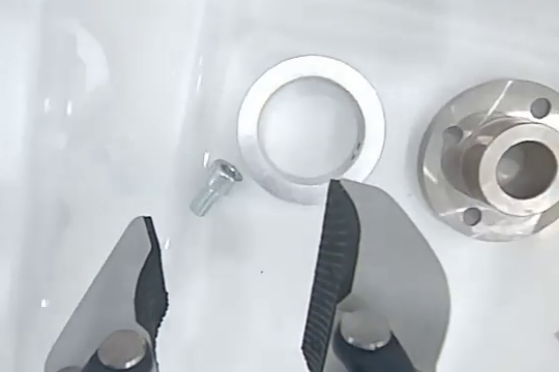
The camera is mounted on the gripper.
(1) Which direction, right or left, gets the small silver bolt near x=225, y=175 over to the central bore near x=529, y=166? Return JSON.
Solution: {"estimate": "right"}
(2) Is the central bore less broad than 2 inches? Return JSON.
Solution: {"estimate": true}
